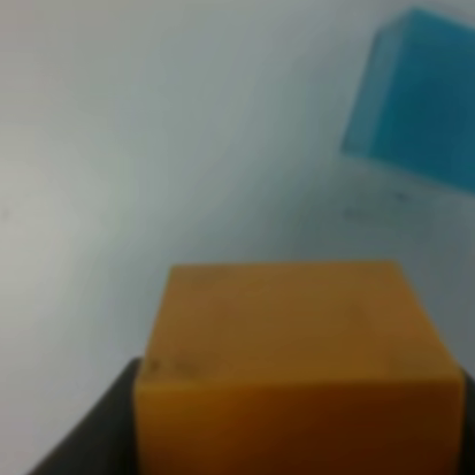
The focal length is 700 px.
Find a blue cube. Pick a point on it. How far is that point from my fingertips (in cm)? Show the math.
Where the fingertips would meet: pixel (272, 388), depth ≈ 12.0 cm
Blue cube: pixel (447, 94), depth ≈ 19.2 cm
Ahead = object depth - fingertip depth = 19.2 - 12.0 = 7.2 cm
Right of the fingertips ≈ 4.9 cm
Down from the fingertips ≈ -6.2 cm
Straight-line distance = √(ahead² + right² + down²) = √(7.2² + 4.9² + (-6.2)²) = 10.7 cm
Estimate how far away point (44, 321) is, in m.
0.23
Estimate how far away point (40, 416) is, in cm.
10.5
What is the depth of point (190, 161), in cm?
22.8
